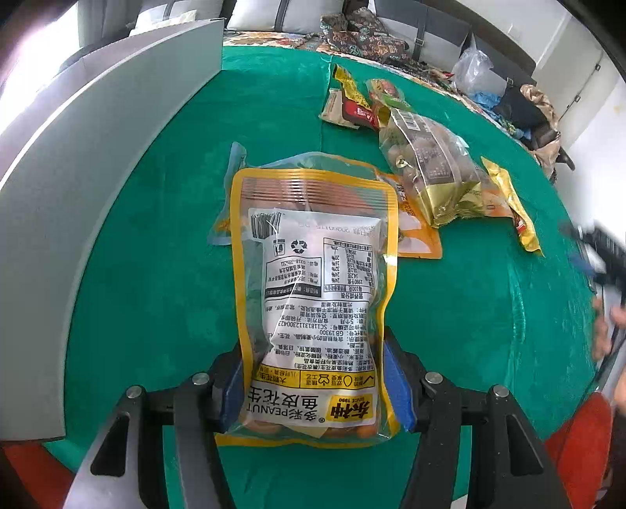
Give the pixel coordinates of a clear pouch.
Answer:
[225, 212]

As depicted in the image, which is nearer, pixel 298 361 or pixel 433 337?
pixel 298 361

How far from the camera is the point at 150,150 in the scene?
0.571ft

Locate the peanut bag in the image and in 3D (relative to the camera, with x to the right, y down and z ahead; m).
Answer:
(313, 282), at (-0.001, 0.005, 0.104)

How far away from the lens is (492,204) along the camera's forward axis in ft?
0.697

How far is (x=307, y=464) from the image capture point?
10.3 centimetres

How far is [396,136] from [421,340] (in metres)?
0.175

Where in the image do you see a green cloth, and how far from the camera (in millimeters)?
(157,243), 140 millimeters

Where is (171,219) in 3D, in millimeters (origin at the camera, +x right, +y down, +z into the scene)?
(-104, -36, 150)

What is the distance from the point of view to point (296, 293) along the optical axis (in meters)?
0.102

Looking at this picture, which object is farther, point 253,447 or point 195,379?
point 253,447

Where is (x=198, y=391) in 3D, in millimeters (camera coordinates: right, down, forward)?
(-38, 40, 65)

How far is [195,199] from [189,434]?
15.9cm

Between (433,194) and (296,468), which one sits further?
(433,194)

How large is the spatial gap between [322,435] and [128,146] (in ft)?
0.827

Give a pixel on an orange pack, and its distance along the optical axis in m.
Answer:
[419, 235], 0.184 m

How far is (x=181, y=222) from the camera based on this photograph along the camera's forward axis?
150mm

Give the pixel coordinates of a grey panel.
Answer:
(98,129)

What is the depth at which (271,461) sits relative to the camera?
10.1cm

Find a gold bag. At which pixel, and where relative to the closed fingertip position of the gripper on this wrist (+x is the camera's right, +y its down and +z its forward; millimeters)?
[430,172], offset (95, -115, 42)

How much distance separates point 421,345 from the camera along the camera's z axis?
148mm

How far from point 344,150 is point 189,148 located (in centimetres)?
15.0

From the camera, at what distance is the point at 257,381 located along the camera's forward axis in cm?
9.1
